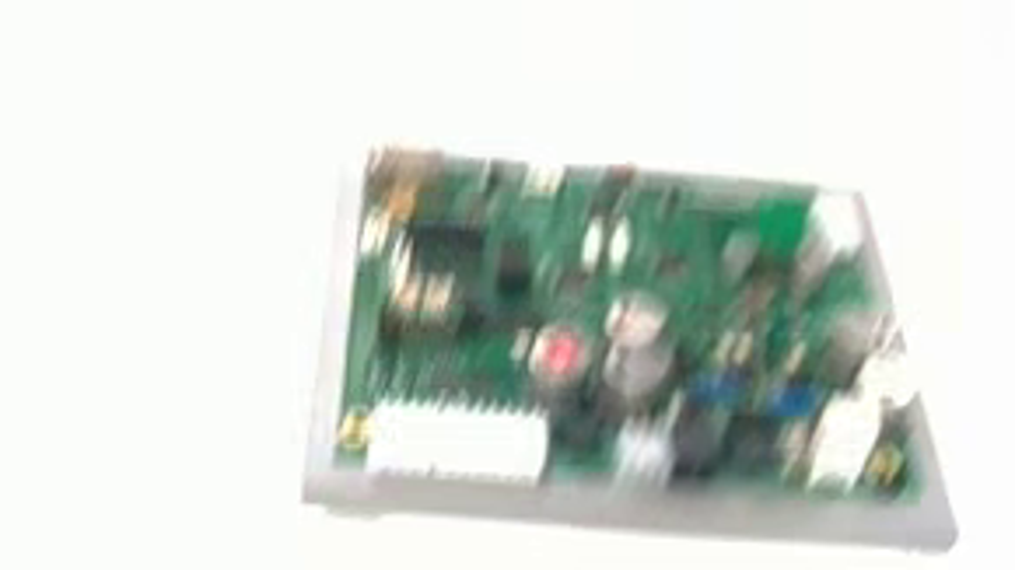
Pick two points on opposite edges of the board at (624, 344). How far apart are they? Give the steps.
Physical size ≈ 18.5 cm
Edges: (330, 323), (909, 366)
Size in pixels = √((909 − 330)² + (366 − 323)²) = 581 px
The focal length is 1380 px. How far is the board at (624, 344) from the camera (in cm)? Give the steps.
Distance = focal length × physical size ÷ size in pixels = 1380 × 18.5 ÷ 581 = 43.9 cm
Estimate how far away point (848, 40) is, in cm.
85.5
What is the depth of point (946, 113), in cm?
80.9
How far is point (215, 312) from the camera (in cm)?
65.3
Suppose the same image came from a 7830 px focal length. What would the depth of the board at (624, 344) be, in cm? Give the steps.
Distance = focal length × physical size ÷ size in pixels = 7830 × 18.5 ÷ 581 = 249.3 cm
